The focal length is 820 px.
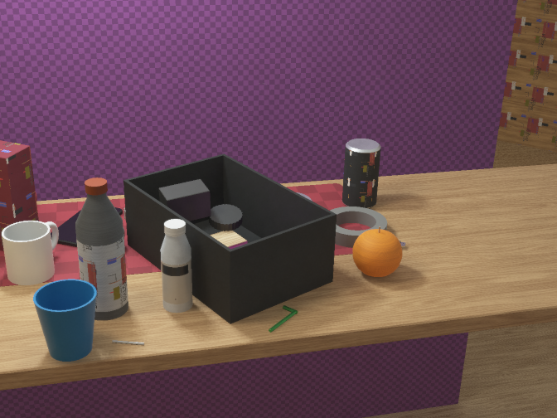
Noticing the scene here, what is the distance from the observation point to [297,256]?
1.23 m

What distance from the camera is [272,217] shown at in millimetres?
1385

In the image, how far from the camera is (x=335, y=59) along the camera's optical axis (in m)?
1.92

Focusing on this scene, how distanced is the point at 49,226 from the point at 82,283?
0.20 metres

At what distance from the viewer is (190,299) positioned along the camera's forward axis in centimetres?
122.3

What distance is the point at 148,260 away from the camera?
135.3cm

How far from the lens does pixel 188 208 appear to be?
4.329 feet

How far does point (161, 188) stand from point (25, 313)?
0.932 ft

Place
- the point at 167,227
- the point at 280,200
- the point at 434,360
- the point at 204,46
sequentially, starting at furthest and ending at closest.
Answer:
1. the point at 434,360
2. the point at 204,46
3. the point at 280,200
4. the point at 167,227

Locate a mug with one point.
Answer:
[31, 254]

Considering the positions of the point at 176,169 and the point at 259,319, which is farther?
the point at 176,169

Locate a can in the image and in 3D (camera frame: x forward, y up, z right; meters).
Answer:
[360, 172], at (1.507, 0.067, 0.152)

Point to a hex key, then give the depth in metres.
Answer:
(285, 318), 1.200 metres

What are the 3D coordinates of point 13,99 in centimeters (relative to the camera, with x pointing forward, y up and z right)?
(179.9, 23.7, -57.4)

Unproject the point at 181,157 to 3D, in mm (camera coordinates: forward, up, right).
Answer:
(1943, 122, -230)

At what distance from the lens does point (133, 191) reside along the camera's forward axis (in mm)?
1330

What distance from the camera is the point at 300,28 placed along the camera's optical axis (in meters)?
1.87

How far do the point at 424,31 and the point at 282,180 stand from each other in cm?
49.7

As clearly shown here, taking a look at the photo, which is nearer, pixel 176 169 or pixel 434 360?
pixel 176 169

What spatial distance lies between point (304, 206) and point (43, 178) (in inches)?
32.52

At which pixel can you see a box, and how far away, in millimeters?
[187, 199], 1310 millimeters
